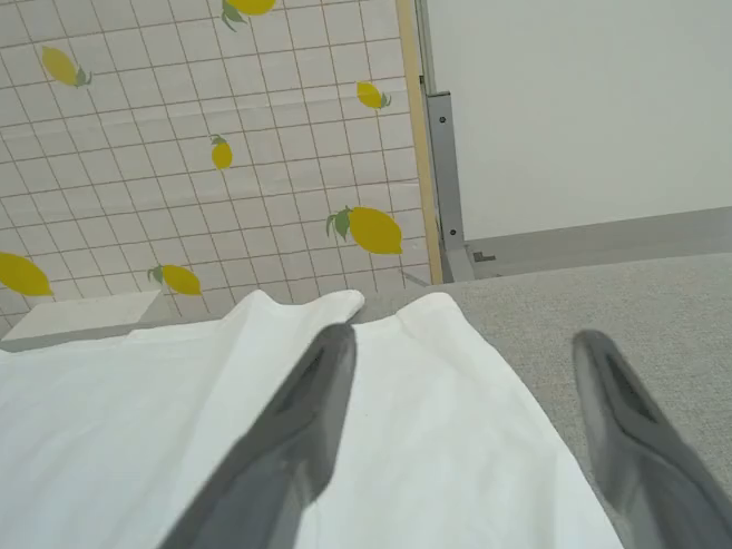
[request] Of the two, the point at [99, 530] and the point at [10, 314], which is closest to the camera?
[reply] In the depth comparison of the point at [99, 530] and the point at [10, 314], the closer one is the point at [99, 530].
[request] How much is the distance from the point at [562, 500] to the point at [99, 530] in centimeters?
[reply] The distance of the point at [562, 500] from the point at [99, 530] is about 19.6 centimeters.
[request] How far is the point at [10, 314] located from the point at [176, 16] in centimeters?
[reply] As the crow flies, the point at [10, 314] to the point at [176, 16] is 60.0 centimeters.
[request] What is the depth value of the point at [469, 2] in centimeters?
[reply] The distance from the camera to the point at [469, 2] is 88.8 centimeters.
